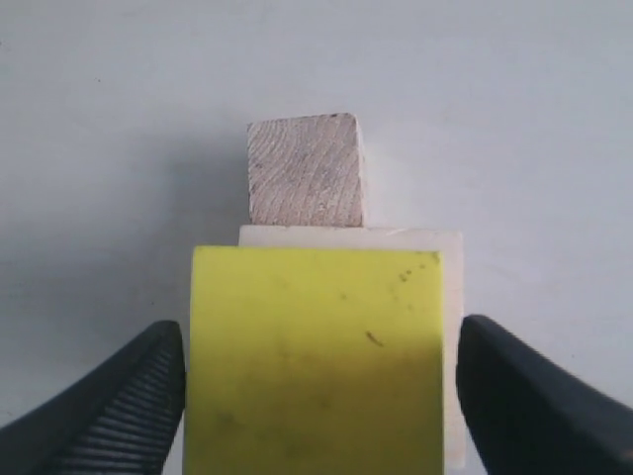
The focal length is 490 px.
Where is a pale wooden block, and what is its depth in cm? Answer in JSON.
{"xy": [304, 158], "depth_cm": 21.3}
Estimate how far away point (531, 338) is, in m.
0.235
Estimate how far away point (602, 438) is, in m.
0.066
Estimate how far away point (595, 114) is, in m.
0.241
